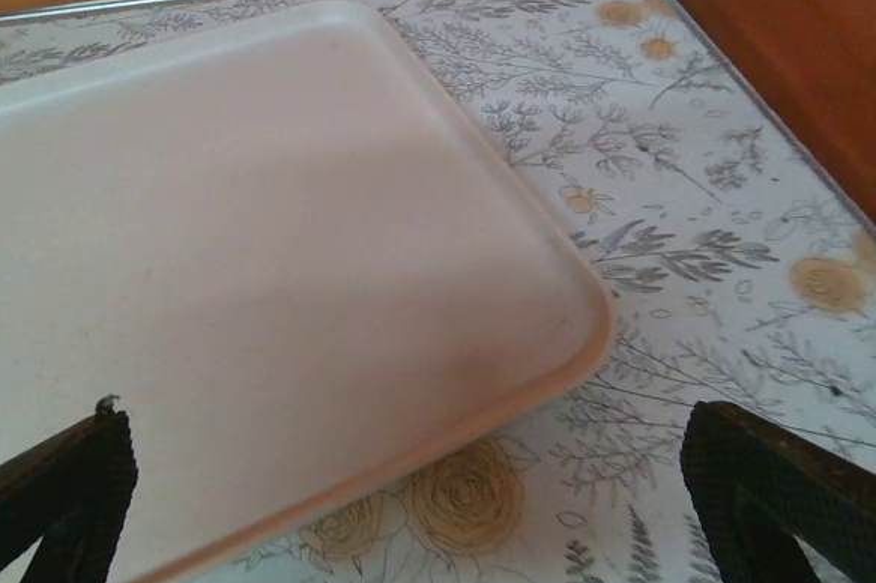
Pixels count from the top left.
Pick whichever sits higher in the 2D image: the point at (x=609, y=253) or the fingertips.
The point at (x=609, y=253).
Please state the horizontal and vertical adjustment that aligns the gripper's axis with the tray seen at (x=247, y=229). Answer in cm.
6.9 centimetres to the left, then 4.0 centimetres down.
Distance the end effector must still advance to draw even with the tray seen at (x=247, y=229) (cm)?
Approx. 16.2 centimetres.
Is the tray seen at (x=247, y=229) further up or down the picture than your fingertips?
Up.
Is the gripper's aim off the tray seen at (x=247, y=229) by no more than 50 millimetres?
No
